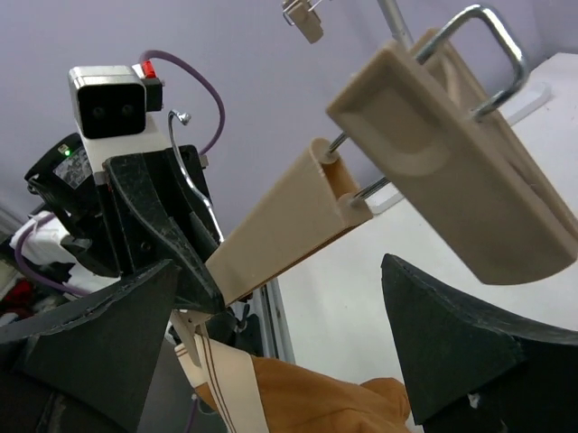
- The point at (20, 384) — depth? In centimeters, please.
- Approximately 6.3 centimeters
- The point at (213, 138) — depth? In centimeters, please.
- Approximately 67.9 centimeters
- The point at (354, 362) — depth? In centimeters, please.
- Approximately 47.4 centimeters
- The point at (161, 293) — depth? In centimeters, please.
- Approximately 13.1 centimeters
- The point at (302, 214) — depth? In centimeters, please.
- Approximately 10.9 centimeters
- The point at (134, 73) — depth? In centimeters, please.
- Approximately 23.4 centimeters
